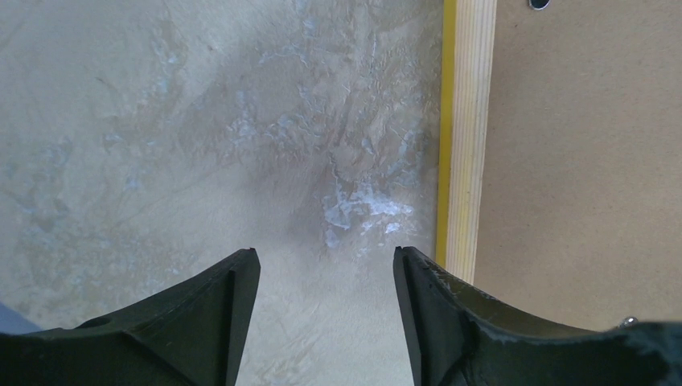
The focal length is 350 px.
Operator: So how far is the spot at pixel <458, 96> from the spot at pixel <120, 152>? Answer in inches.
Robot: I get 6.5 in.
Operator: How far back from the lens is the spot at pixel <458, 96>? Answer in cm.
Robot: It's about 15.2 cm away.
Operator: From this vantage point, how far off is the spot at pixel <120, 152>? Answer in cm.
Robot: 17.1 cm from the camera.
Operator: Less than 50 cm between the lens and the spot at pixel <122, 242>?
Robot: yes
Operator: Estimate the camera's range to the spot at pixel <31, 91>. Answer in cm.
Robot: Roughly 16.0 cm from the viewpoint.
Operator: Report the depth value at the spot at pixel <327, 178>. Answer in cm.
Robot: Around 17.3 cm.
